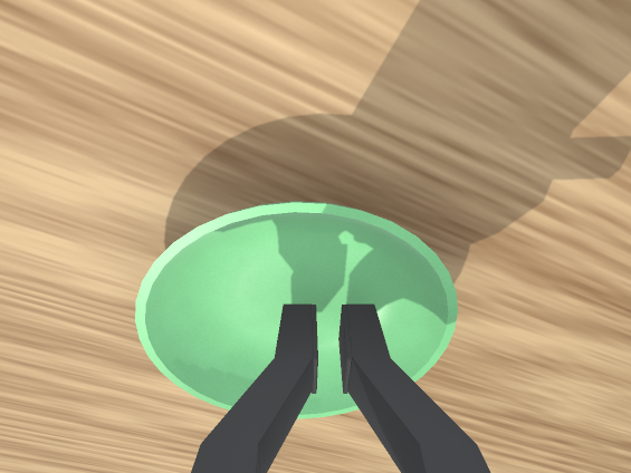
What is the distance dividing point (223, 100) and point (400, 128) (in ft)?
0.161

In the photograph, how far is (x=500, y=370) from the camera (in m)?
0.199

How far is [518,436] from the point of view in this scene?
0.236 meters

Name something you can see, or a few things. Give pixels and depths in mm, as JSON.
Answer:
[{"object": "bowl", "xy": [275, 262], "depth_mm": 148}]

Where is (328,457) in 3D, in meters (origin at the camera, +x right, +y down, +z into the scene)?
(0.007, 0.121, 0.241)

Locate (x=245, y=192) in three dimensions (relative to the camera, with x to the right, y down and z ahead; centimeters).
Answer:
(-2.2, -1.3, 13.5)

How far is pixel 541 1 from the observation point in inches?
4.23

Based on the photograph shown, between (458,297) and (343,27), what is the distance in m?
0.106

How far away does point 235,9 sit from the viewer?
0.341 ft

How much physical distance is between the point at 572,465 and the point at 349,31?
27.5 cm

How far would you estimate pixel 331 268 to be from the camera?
0.150 metres

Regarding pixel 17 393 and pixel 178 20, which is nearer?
pixel 178 20

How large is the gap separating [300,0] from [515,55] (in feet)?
0.184

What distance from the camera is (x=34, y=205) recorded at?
133 millimetres

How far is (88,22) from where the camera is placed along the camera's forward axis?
0.340 feet

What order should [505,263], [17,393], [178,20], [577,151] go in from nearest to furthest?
[178,20] < [577,151] < [505,263] < [17,393]

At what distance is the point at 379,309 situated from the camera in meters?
0.163

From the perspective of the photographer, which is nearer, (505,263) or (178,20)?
(178,20)
